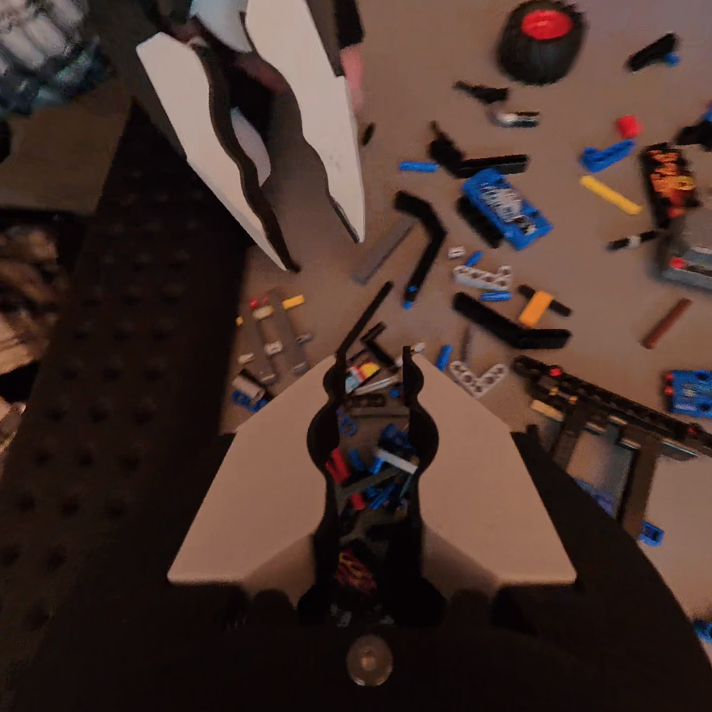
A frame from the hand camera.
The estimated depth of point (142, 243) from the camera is 9.2 inches.
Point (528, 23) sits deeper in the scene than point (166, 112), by 4.0 inches.
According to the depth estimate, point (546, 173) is 10.1 inches from the camera.
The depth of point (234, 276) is 9.0 inches.
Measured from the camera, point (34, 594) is 6.3 inches away.
